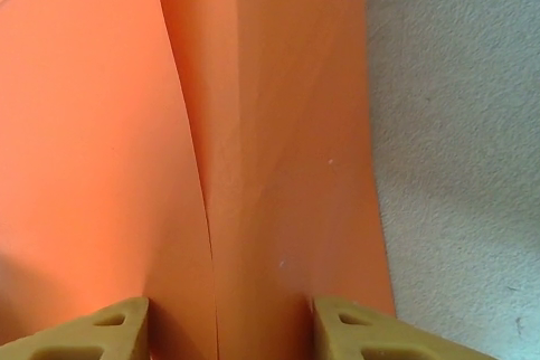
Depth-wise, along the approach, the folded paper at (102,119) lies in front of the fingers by 1.4 centimeters.
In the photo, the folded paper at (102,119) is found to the left of the gripper.
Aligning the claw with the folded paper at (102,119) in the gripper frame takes 2.7 centimeters to the left and 4.0 centimeters up.
